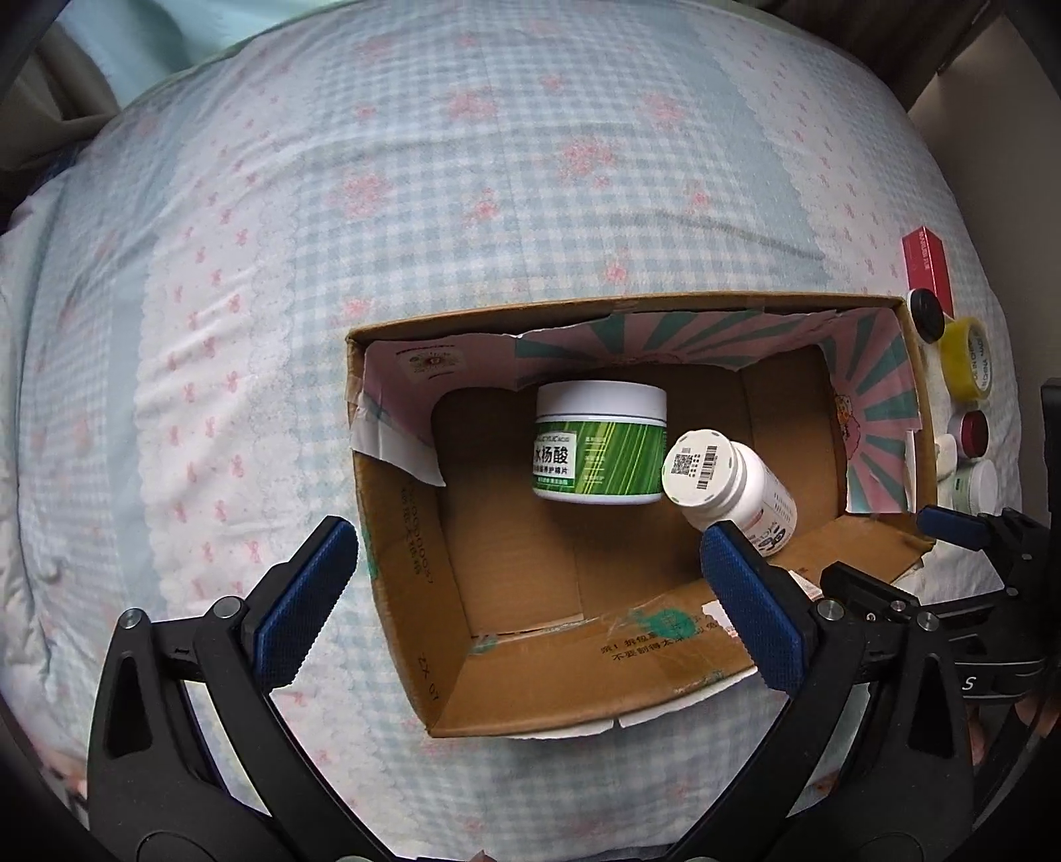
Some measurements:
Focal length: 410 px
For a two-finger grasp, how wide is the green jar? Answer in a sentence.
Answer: The green jar measures 63 mm across.
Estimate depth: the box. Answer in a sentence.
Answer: The estimated depth of the box from the camera is 155 mm.
